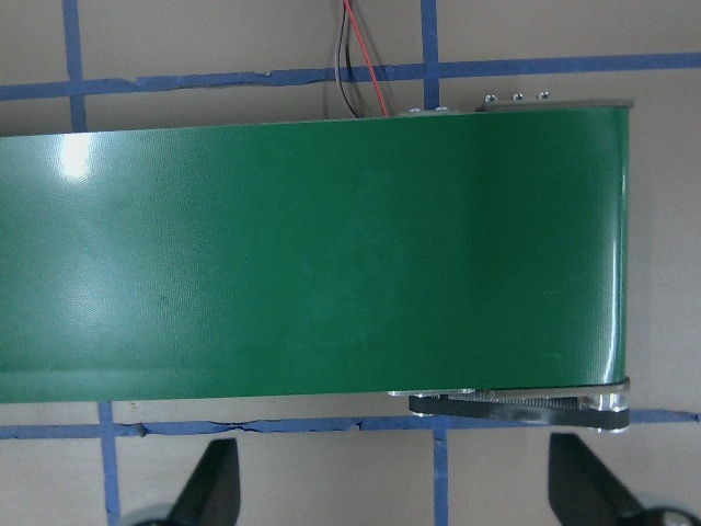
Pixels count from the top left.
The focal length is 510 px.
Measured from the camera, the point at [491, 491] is 0.36 m away.
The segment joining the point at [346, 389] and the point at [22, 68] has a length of 0.30 m.
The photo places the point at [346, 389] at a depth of 0.28 m.
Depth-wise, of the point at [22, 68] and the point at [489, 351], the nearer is the point at [489, 351].
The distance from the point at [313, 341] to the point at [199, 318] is 0.06 m.
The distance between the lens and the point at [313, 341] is 0.28 m.
